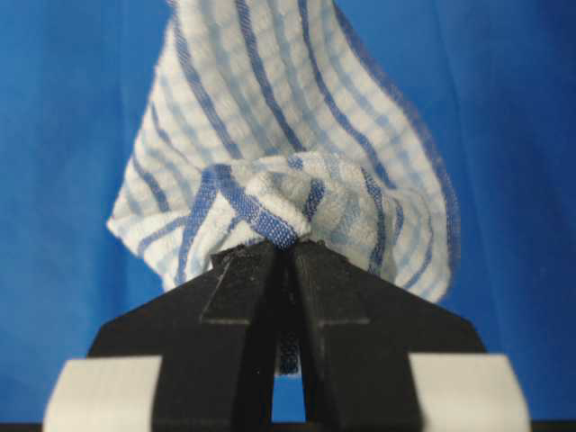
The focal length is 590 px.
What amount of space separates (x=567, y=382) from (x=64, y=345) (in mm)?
359

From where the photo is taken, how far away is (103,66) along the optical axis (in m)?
0.491

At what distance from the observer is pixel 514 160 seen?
44.0 cm

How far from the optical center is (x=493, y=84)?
0.453 metres

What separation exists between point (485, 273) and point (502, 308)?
2.9 cm

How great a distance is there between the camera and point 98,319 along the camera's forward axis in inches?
17.29

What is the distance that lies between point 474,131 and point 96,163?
11.92 inches

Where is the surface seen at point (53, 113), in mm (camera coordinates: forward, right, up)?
(487, -192, 92)

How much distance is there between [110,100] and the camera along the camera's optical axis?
1.598ft

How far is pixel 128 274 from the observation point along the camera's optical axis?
0.451m

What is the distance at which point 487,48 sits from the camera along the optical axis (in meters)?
0.459

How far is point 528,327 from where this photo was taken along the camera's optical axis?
1.364 ft

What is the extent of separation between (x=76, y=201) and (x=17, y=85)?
0.115 metres

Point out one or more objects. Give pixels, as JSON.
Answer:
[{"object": "towel", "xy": [288, 207]}]

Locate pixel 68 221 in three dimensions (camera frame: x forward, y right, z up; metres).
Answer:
(0.465, -0.171, 0.002)
